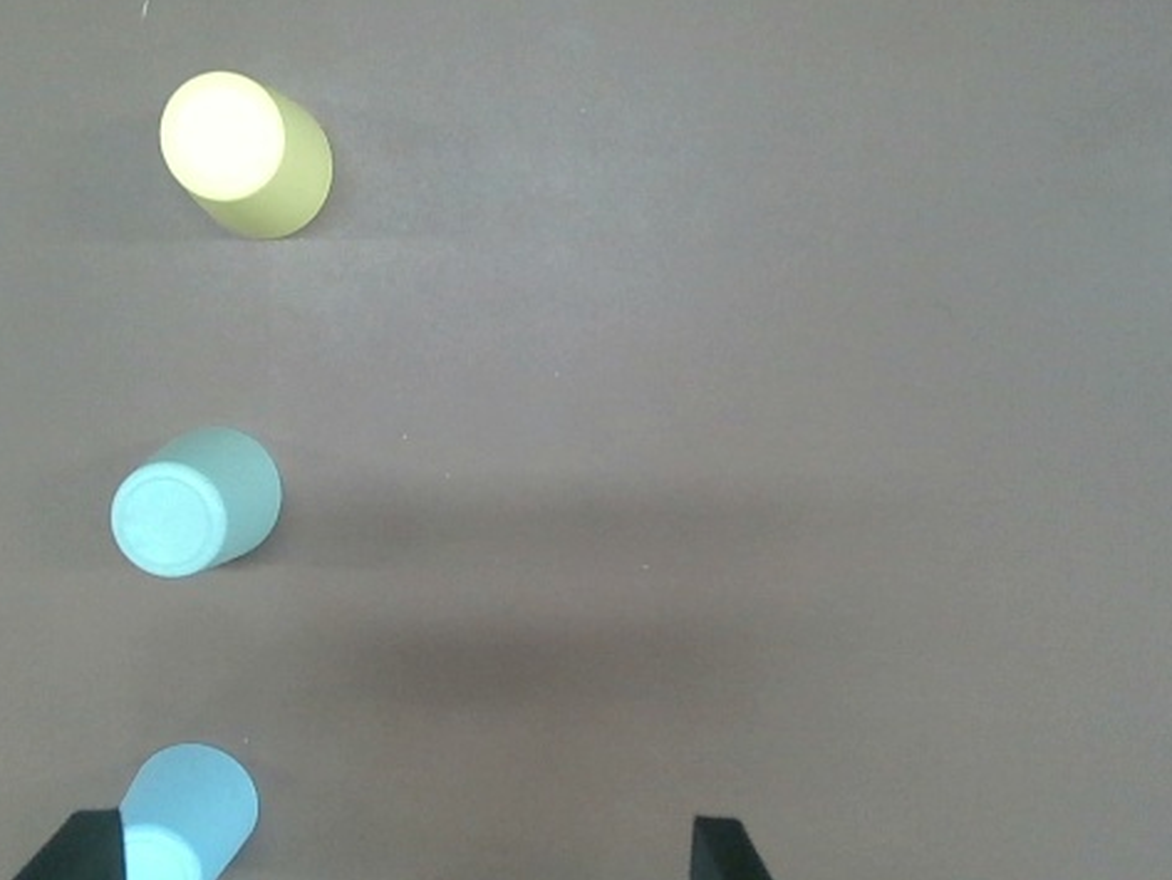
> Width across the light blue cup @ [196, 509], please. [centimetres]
Roughly 6.6 centimeters.
